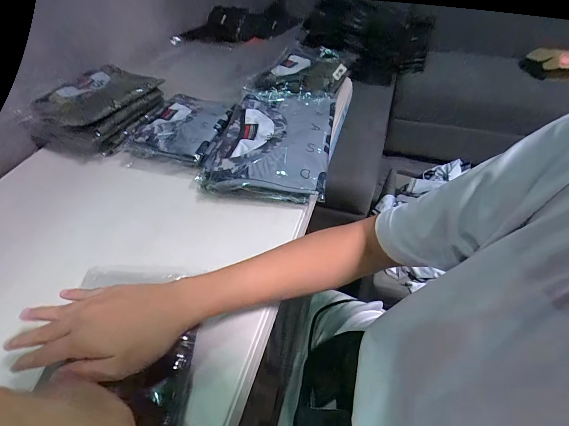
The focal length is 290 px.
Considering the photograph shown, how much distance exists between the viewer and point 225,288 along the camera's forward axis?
0.326m

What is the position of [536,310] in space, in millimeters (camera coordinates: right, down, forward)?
(170, 66, 198)

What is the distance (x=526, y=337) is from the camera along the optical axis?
20.2 cm

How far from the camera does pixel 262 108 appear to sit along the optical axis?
0.597 m

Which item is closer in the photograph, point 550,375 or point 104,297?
point 550,375

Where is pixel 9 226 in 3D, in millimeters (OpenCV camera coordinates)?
(-553, 27, 587)

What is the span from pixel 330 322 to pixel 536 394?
0.372m

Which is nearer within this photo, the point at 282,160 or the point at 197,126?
the point at 282,160

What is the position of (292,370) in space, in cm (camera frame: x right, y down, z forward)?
(1.4, 28.3, 52.5)

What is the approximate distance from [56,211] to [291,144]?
1.671ft

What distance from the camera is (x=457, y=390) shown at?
0.248m

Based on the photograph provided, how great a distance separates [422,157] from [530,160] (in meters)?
1.589

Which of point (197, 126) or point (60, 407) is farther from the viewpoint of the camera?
point (197, 126)

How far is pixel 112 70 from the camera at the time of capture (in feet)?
2.217

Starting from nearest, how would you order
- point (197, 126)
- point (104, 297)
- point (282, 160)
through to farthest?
1. point (104, 297)
2. point (282, 160)
3. point (197, 126)

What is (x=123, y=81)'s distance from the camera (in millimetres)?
637

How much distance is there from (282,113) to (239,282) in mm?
381

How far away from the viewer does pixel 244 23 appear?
1063 millimetres

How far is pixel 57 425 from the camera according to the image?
0.703 ft

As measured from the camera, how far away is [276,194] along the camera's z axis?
1.608 ft

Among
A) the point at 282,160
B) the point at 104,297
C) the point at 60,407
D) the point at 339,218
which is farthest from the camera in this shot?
the point at 339,218

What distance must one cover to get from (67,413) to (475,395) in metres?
0.316

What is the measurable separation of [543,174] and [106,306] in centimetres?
39.6
